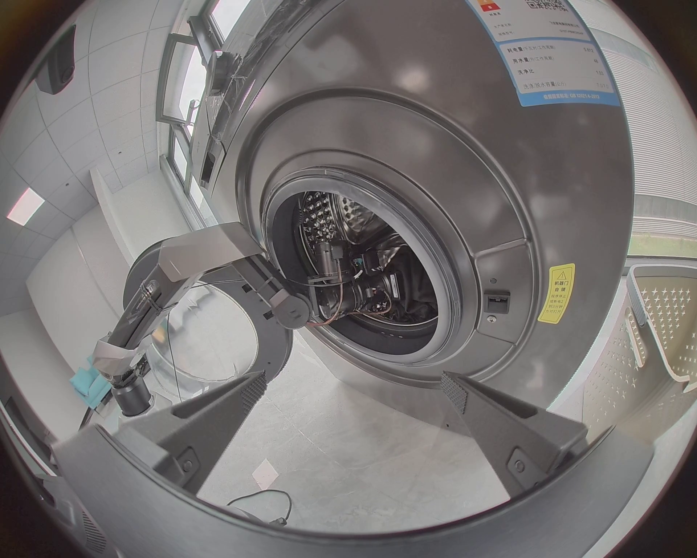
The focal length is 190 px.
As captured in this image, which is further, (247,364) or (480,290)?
(247,364)

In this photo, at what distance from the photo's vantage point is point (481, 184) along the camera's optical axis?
9.3cm

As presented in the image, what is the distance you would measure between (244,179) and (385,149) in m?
0.221

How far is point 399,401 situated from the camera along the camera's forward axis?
415 mm

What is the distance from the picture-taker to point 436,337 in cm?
20.2

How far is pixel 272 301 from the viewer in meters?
0.249

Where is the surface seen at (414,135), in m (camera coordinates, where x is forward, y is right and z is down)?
(0.098, 0.041, -0.090)

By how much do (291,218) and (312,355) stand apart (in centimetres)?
71.1

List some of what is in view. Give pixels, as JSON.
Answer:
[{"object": "dark cloth", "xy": [416, 287]}]

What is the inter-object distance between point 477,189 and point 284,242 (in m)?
0.301

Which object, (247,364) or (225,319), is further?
(247,364)

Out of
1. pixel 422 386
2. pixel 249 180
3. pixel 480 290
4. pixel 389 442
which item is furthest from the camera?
pixel 389 442

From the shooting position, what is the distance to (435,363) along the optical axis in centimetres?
23.7

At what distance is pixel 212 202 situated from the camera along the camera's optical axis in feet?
1.173

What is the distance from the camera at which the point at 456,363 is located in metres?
0.209

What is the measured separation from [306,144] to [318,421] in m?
0.723

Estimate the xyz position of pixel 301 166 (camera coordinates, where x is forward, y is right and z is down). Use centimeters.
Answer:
(17.1, -4.9, -11.4)

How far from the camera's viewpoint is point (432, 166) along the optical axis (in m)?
0.106
